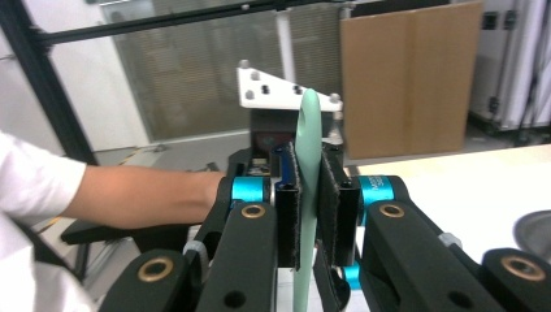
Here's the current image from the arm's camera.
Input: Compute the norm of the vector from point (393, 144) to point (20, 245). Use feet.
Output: Estimated: 6.3 feet.
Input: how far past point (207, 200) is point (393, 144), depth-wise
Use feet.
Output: My estimate is 5.1 feet.
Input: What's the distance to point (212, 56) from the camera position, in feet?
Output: 8.1 feet or so.
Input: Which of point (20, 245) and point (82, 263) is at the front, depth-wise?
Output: Looks like point (20, 245).
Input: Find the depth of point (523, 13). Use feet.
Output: 5.3 feet or so.
